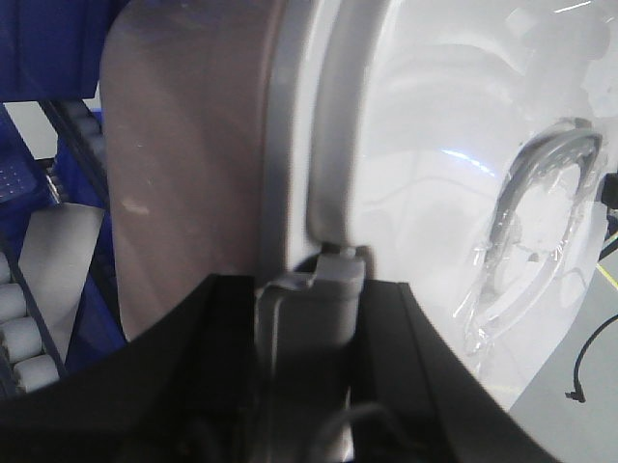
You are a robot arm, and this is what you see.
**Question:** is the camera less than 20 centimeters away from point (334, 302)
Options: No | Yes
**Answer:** Yes

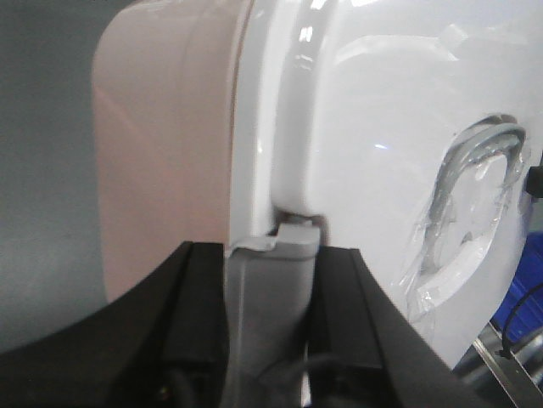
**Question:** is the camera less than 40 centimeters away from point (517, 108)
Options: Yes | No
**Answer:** Yes

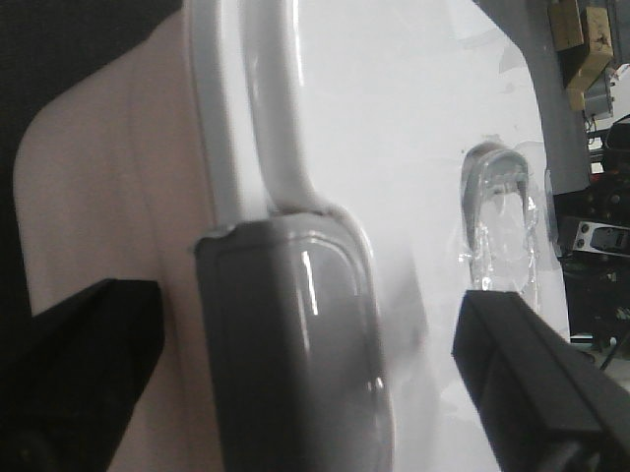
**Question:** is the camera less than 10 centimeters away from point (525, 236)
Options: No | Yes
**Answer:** No

